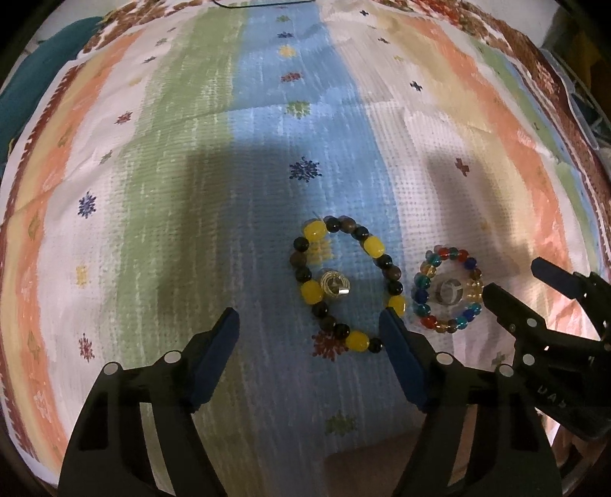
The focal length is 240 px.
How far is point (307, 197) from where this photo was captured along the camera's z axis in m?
0.152

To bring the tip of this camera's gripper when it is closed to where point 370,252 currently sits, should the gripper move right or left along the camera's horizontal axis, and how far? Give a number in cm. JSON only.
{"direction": "right", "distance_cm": 3.8}

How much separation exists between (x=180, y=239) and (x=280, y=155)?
9.0 centimetres

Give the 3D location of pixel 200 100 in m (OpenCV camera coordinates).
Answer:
(-0.100, -0.139, 0.166)

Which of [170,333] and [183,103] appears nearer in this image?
[170,333]

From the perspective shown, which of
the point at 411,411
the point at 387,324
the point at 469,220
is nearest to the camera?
the point at 387,324

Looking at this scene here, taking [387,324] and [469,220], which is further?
[469,220]

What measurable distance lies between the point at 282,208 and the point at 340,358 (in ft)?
0.330

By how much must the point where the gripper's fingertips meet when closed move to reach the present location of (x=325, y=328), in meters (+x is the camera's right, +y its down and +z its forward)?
(0.009, 0.010, 0.003)

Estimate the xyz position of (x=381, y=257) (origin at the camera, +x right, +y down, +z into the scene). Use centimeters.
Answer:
(4.5, 0.3, 14.3)

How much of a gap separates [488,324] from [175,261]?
23.3 cm

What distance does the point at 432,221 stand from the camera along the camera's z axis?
0.501ft

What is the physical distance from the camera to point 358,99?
17.5 cm

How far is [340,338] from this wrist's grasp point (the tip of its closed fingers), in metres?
0.025

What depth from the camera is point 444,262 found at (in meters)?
0.147

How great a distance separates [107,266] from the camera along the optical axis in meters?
0.124

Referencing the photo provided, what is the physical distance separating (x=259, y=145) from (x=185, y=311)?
0.125m

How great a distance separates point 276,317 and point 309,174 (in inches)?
3.76

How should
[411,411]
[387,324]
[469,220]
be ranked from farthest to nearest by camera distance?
1. [469,220]
2. [411,411]
3. [387,324]

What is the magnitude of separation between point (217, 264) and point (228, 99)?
0.147 m

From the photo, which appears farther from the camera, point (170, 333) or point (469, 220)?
point (469, 220)

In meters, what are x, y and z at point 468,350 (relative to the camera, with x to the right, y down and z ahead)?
(0.119, 0.074, 0.135)

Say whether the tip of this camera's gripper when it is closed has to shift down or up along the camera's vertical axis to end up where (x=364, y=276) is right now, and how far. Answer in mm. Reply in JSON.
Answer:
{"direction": "up", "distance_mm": 20}

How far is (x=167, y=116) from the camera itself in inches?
6.28

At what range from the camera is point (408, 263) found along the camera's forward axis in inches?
5.75

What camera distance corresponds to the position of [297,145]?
0.525ft

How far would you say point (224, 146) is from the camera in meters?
0.155
